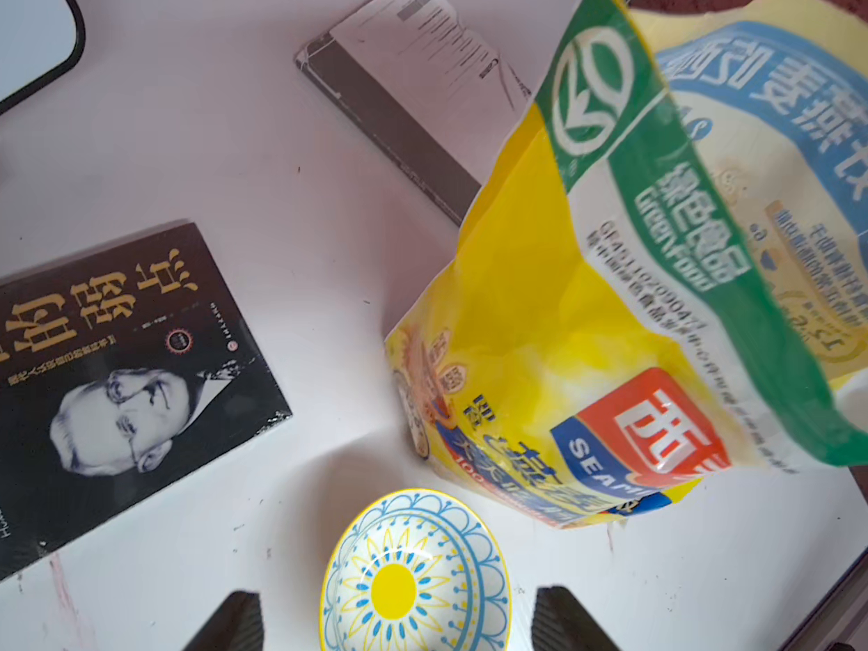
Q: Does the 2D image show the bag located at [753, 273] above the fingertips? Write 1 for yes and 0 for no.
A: 1
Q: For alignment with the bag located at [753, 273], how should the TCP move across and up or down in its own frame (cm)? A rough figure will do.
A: right: 9; up: 5
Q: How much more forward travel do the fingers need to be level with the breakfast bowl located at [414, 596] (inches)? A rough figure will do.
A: 6
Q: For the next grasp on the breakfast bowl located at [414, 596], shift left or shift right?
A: right
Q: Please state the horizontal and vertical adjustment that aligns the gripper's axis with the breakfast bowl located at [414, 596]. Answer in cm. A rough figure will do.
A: right: 1; down: 20
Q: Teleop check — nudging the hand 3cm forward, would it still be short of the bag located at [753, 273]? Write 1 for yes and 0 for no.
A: 1
